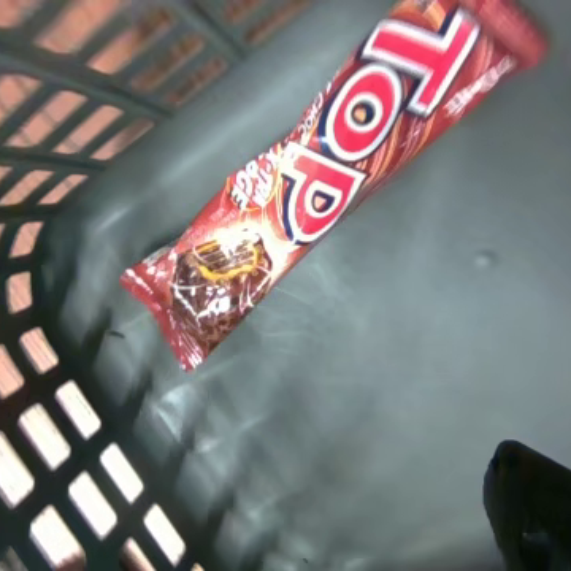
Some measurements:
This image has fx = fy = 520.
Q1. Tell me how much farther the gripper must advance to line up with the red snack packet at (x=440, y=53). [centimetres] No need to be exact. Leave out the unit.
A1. 12

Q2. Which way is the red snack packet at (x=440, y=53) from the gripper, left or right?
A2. right

